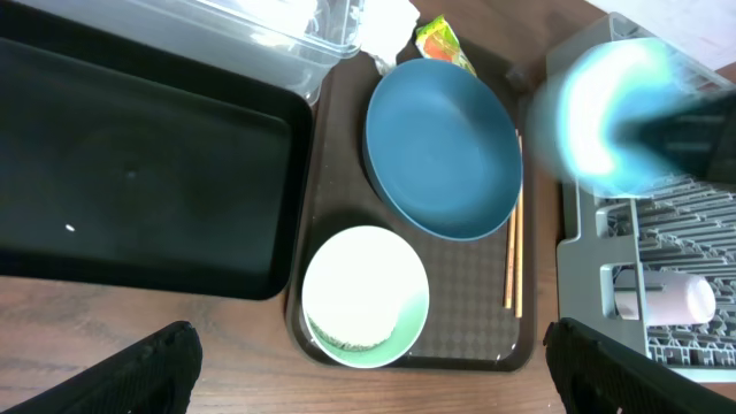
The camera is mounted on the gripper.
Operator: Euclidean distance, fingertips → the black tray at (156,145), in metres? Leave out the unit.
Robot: 0.298
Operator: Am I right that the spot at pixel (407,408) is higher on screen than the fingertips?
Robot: no
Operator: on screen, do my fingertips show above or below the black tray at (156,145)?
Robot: below
